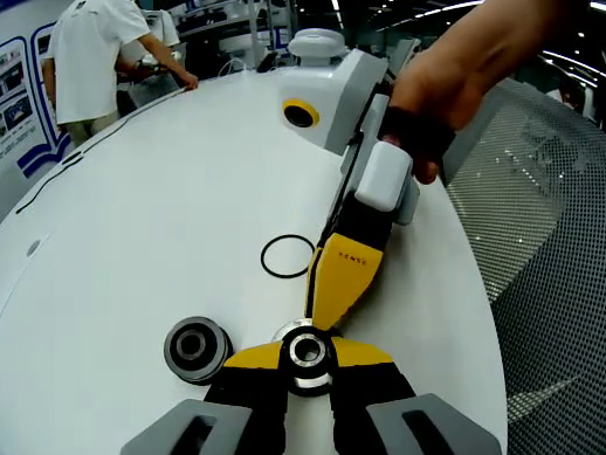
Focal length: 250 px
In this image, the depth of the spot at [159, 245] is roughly 21 centimeters.
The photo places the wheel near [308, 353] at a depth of 12 centimeters.
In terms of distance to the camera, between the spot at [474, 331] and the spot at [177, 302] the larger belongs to the spot at [177, 302].
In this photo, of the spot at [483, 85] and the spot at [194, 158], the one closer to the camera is the spot at [483, 85].
